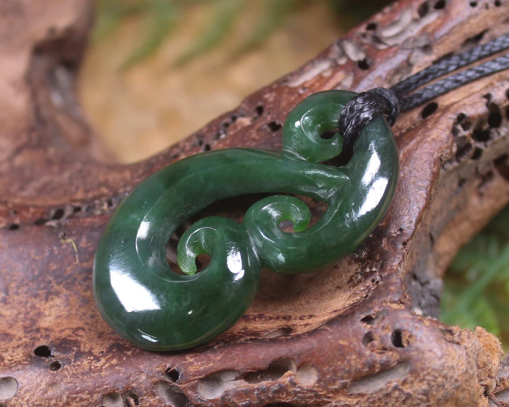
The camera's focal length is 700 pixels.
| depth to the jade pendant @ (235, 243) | 3.4 in |
